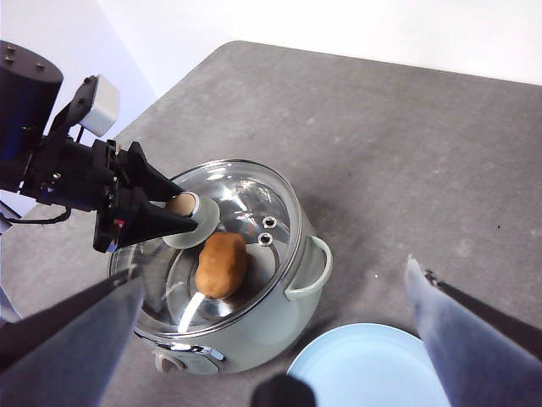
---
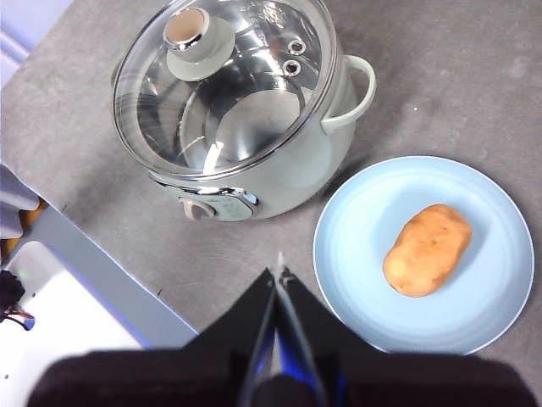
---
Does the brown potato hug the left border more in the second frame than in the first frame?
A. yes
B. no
B. no
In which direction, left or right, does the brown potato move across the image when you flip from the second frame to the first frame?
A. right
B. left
B. left
